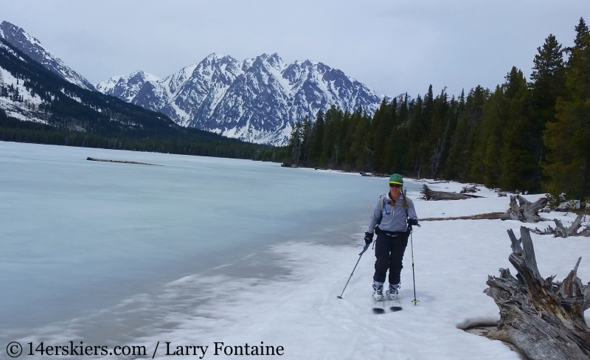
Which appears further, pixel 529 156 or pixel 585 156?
pixel 529 156

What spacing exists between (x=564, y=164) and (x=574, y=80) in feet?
16.7

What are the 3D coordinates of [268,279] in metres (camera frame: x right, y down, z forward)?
(-0.58, 2.18, 9.80)

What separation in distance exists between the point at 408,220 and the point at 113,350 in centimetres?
505

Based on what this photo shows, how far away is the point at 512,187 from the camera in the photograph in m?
36.9

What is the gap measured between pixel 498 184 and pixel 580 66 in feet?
68.2

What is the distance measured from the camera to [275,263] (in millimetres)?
11289

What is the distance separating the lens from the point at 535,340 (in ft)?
17.8

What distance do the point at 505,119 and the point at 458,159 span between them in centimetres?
2249

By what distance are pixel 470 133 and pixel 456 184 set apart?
13.8 meters

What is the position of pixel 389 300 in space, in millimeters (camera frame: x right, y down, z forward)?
(1694, 2155, 7969)

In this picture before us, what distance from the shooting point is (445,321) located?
6891mm

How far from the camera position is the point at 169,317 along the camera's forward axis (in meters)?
7.16

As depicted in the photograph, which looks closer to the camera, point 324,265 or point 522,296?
point 522,296

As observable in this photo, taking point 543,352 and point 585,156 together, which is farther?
point 585,156

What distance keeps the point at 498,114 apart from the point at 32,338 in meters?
48.0

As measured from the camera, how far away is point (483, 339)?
241 inches

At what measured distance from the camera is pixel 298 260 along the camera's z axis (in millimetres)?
11719

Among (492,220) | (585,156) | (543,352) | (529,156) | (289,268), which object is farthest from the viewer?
(529,156)

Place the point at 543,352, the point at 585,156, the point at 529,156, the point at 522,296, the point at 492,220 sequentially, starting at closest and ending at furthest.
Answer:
the point at 543,352, the point at 522,296, the point at 492,220, the point at 585,156, the point at 529,156

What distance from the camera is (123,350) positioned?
5.86 metres

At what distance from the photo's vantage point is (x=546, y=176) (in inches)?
1518

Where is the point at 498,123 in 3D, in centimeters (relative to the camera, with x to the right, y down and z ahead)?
(2040, -567, 4478)
